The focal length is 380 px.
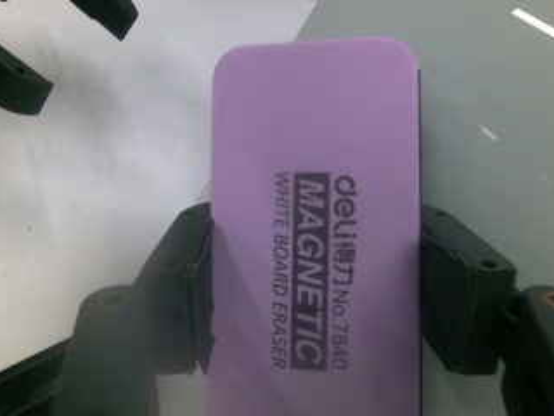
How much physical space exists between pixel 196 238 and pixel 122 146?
0.168 m

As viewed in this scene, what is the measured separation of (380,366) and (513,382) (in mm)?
26

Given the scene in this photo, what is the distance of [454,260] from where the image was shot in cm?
7.2

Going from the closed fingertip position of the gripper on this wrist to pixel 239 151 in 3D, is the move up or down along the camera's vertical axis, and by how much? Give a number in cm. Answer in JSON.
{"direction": "up", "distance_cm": 2.0}

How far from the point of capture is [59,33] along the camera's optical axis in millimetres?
288

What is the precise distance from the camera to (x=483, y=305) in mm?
68

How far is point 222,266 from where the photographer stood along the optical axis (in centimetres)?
8.8

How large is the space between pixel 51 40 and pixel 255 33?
0.176 metres

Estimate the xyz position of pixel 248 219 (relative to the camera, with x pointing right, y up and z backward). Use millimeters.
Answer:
(-7, -3, -88)

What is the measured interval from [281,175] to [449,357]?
0.051 metres

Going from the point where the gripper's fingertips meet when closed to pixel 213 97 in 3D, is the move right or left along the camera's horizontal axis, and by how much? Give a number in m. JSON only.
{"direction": "left", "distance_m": 0.024}

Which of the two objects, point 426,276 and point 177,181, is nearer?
point 426,276

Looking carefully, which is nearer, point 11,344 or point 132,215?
point 11,344

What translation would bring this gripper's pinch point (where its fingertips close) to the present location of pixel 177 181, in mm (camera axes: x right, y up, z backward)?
(-66, 22, -105)

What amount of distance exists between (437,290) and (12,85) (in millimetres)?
170

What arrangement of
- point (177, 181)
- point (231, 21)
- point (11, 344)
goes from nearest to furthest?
point (11, 344) → point (177, 181) → point (231, 21)

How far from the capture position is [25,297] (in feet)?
0.512

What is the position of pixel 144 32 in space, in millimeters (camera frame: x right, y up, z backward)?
(-113, 149, -318)

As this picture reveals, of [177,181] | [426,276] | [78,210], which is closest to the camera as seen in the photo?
[426,276]

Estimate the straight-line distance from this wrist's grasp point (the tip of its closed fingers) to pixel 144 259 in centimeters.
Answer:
10.1

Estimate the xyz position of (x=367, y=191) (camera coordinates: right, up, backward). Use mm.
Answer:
(20, 4, -84)

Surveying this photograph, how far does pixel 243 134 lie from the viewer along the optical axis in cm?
8.8

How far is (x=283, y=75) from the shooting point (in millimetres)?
87

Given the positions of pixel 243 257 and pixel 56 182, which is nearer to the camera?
pixel 243 257

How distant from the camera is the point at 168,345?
2.85 inches

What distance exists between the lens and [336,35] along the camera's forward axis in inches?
5.33
